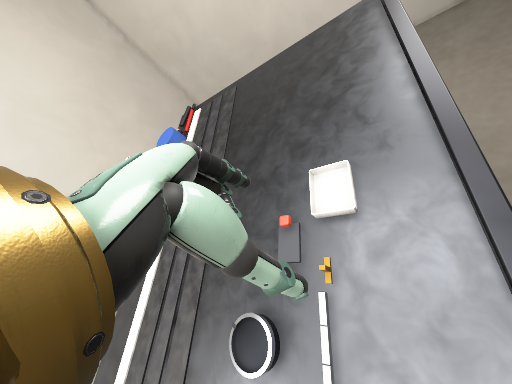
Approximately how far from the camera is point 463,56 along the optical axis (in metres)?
1.31

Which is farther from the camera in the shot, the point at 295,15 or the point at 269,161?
the point at 295,15

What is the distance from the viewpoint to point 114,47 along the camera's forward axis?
1746mm

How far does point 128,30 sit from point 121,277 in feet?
8.21

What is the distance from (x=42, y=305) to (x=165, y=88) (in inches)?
98.45

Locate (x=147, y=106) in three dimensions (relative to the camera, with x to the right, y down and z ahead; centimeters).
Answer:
(-99.4, -78.3, 188.9)

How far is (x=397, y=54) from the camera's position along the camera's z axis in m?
0.59

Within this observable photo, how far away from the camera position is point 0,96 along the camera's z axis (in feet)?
3.74

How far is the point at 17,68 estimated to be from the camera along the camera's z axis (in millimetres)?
1221

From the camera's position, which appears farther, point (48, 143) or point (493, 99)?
point (48, 143)

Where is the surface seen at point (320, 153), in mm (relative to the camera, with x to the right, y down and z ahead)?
(186, -111, 595)

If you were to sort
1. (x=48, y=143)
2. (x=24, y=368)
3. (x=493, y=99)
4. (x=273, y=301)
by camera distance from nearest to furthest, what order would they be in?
(x=24, y=368)
(x=273, y=301)
(x=493, y=99)
(x=48, y=143)

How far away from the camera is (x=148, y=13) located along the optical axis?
1678mm

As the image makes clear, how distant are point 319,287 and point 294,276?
391 mm

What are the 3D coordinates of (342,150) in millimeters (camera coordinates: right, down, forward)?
(234, -112, 557)

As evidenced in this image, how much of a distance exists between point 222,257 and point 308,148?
0.59m

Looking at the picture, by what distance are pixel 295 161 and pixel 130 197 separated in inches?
23.77

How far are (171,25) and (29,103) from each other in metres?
1.20

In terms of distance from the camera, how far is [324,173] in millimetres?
555

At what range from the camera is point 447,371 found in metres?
0.30

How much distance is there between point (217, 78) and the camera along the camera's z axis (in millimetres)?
2137

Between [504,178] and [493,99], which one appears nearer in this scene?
[504,178]

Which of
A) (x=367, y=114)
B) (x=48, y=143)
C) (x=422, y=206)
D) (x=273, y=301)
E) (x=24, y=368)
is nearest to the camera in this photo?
(x=24, y=368)
